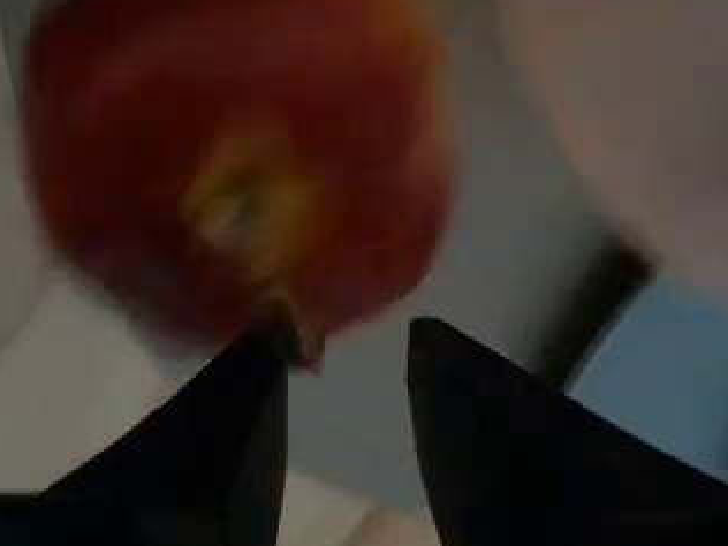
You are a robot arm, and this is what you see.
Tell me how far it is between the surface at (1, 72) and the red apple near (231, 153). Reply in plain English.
Taking depth into account, the surface at (1, 72) and the red apple near (231, 153) are 8.8 centimetres apart.

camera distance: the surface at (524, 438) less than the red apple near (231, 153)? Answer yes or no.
yes

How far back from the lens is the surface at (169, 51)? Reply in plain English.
The camera sees the surface at (169, 51) at a depth of 10.3 centimetres.

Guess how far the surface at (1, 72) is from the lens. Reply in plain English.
In camera coordinates, the surface at (1, 72) has a depth of 16.1 centimetres.

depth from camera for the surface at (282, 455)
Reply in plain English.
In this image, the depth of the surface at (282, 455) is roughly 9.9 centimetres.

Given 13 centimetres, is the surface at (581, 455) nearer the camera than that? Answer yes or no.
yes

